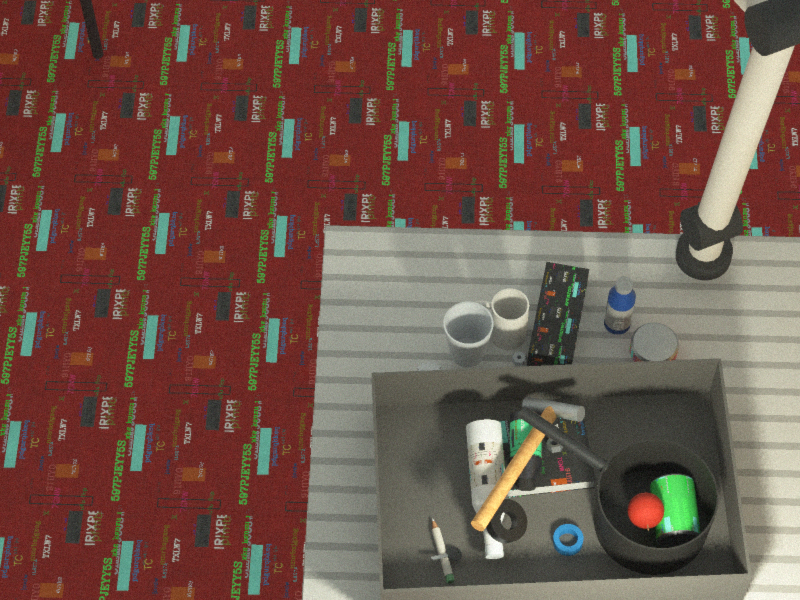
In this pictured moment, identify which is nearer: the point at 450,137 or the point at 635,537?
the point at 635,537

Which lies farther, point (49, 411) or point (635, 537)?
point (49, 411)

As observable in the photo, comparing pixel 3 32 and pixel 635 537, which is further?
pixel 3 32

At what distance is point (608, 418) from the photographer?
11.259ft

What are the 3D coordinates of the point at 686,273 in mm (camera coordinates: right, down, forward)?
(523, -48, 3573)

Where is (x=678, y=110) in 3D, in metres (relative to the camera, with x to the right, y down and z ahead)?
(0.691, -0.470, 4.856)

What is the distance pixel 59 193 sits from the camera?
4747 mm

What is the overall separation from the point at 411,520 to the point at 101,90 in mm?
1959

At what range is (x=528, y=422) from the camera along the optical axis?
10.766ft

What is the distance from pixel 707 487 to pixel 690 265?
460mm

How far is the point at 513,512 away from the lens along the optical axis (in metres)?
3.253

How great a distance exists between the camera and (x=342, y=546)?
130.62 inches

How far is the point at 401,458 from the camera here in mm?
3396

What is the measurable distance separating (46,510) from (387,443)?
1211 mm

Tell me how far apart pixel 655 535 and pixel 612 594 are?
166 mm

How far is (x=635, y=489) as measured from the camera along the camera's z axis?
335.9cm

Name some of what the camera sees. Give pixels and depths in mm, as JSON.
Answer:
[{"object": "box", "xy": [558, 315], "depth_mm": 3482}, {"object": "mug", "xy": [508, 318], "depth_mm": 3533}]

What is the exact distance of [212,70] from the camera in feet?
16.170
